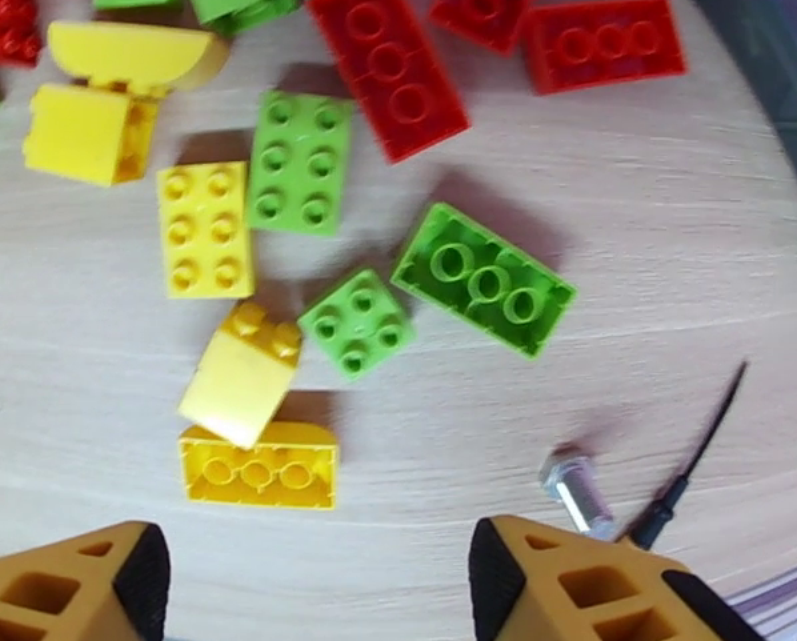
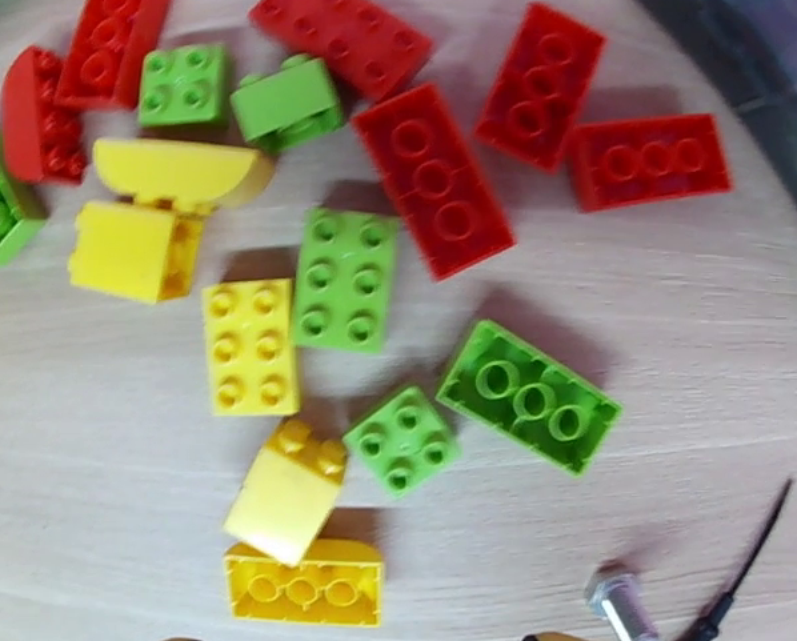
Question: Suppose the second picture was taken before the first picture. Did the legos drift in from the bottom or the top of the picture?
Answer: The bottom

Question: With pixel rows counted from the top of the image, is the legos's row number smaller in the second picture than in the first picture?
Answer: No

